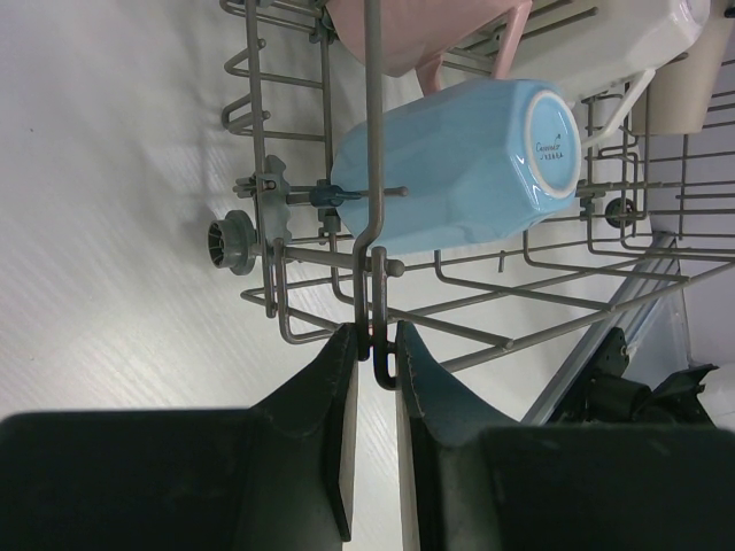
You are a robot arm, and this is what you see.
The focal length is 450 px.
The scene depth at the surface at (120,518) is 0.03 m.
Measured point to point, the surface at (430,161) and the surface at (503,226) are 0.04 m apart.
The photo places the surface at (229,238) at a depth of 0.24 m.
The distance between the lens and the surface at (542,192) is 0.19 m.
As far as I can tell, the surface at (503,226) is 0.20 m from the camera.
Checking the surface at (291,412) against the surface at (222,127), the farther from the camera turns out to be the surface at (222,127).
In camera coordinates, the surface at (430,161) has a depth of 0.20 m.
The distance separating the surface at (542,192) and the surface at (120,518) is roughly 0.19 m.
